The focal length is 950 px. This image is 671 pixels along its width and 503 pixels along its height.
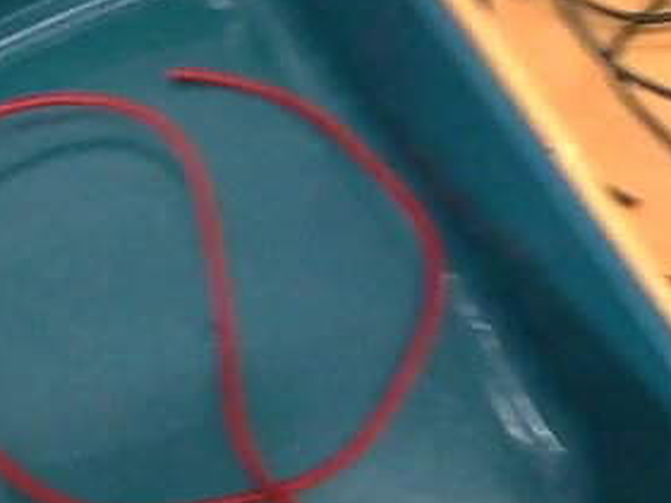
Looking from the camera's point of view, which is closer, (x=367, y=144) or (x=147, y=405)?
(x=147, y=405)

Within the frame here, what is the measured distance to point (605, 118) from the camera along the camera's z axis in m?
0.29

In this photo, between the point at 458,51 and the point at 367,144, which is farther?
the point at 367,144

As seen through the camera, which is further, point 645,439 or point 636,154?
point 636,154

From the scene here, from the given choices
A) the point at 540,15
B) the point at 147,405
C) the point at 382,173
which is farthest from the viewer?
the point at 540,15

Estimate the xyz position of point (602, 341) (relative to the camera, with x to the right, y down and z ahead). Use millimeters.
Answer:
(65, 22, 227)

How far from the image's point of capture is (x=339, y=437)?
25.8 centimetres

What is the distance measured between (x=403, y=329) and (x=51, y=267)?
0.318ft

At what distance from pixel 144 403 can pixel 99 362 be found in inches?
0.64

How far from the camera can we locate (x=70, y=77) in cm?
27.8

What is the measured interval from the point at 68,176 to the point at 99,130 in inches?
0.62

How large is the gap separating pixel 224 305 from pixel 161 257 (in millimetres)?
22

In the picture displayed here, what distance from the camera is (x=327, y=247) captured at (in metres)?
0.27

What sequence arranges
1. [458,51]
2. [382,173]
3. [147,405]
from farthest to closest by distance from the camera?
[382,173] → [147,405] → [458,51]

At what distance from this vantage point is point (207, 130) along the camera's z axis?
0.914 feet

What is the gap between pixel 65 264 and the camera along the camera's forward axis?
0.26 meters

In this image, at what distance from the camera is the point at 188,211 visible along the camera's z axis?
271mm

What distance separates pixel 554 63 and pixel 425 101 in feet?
0.23

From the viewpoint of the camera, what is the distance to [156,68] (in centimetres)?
28.2

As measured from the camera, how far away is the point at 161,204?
271 mm

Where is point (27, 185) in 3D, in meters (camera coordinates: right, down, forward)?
(-0.084, -0.019, 0.269)

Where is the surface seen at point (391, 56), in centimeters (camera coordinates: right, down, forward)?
(1.5, -5.2, 25.0)

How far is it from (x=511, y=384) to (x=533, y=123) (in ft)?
0.26
